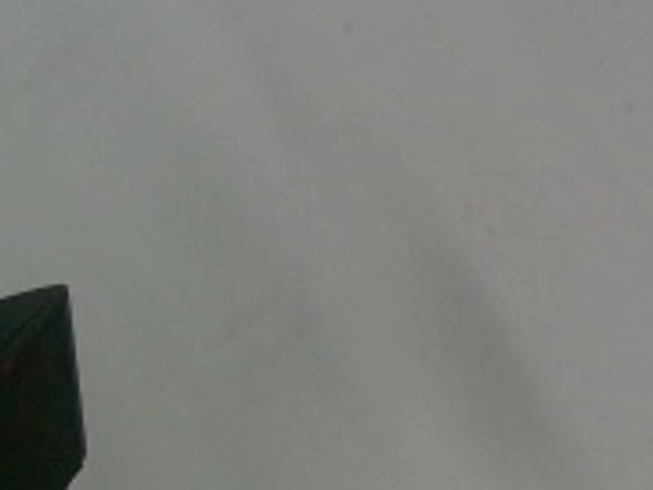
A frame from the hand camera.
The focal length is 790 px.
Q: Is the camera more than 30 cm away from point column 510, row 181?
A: No
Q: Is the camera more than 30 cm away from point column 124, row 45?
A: No
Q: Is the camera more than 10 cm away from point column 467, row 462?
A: Yes
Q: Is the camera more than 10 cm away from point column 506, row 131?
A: Yes
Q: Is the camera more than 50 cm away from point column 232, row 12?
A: No
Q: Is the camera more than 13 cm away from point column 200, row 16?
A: Yes
